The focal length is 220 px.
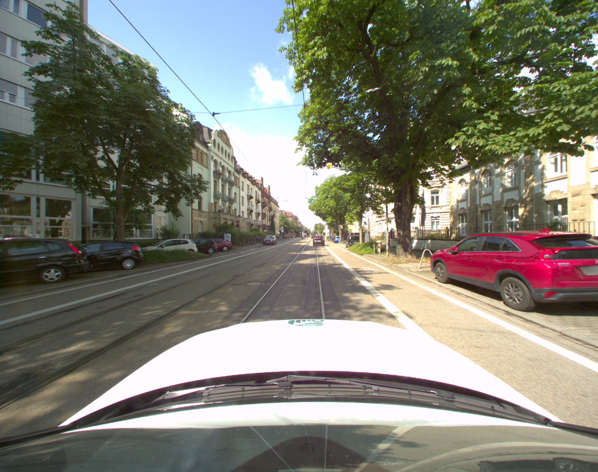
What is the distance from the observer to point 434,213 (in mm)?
33089

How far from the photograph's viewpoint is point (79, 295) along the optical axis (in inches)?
242

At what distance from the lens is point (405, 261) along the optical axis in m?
11.6

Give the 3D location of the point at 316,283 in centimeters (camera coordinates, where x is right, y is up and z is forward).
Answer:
(43, -159, 729)

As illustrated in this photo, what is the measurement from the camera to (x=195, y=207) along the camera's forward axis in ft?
106

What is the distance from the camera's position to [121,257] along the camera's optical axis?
1095 centimetres

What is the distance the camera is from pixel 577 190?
504 inches

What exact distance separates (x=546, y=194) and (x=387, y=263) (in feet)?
39.6

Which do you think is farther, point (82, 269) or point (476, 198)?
point (476, 198)

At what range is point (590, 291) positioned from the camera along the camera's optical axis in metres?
4.06

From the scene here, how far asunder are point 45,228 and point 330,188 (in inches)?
1305

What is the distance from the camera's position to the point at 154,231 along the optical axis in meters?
24.1

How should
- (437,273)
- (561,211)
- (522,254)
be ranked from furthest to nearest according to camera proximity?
(561,211) → (437,273) → (522,254)

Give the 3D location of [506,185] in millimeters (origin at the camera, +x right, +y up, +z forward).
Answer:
(16133, 3877, 17726)

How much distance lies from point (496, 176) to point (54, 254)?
27474 mm

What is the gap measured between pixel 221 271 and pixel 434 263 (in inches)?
332

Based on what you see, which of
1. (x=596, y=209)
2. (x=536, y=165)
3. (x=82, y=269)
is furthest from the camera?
(x=536, y=165)

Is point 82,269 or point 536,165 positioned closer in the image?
point 82,269

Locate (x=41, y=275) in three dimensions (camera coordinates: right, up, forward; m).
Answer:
(-9.11, -1.42, 7.80)

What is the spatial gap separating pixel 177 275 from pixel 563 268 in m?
11.0

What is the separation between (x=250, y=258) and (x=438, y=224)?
29871mm

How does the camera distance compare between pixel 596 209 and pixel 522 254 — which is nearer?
pixel 522 254

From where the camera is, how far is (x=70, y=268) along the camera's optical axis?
26.8 feet
